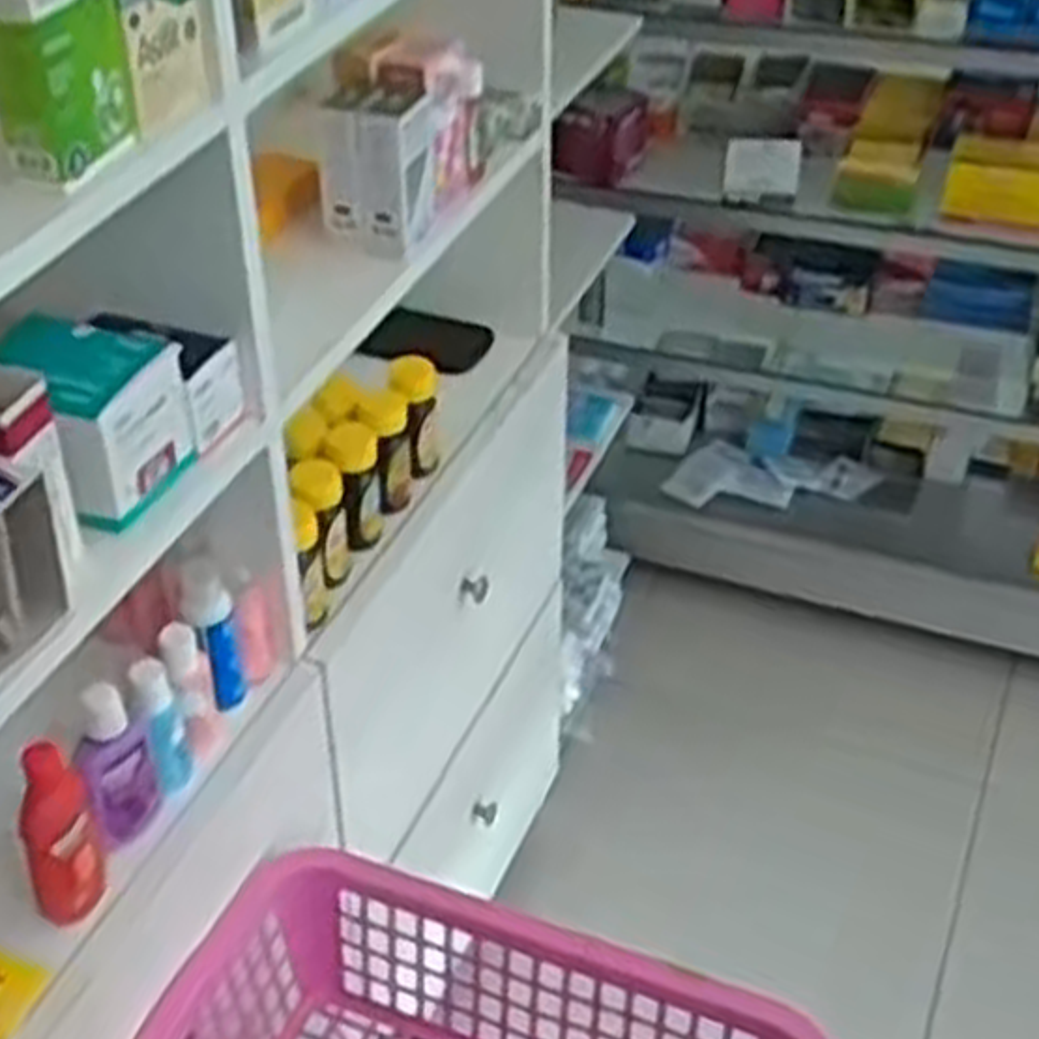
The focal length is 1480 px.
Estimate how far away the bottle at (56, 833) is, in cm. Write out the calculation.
Edge pixels: (36, 740), (80, 921)
Actual size ≈ 11.3 cm
Size in the image = √((80 - 36)² + (921 - 740)²) = 186 px
Distance = focal length · actual size / size in the image = 1480 · 11.3 / 186 = 89.9 cm
